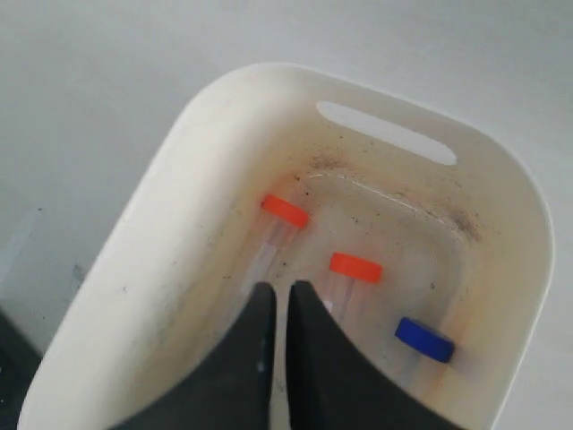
**Depth to pixel (x=333, y=257), please. A rough figure will do.**
Approximately 315 mm.

**What's the camera depth reading for pixel (x=468, y=325)? A rough figure will do.**
Roughly 270 mm from the viewpoint.

**Give me the depth of pixel (x=96, y=106). A rough figure will do.**
About 431 mm from the camera.

**Camera-to-pixel (x=250, y=361) range? A rough figure will do.**
Somewhere near 80 mm.

**From this vantage point, how far off is pixel (x=149, y=285)? A rough figure will do.**
Its depth is about 245 mm.

**What's the camera's distance to pixel (x=363, y=358)? A rough figure will do.**
I'd say 80 mm.

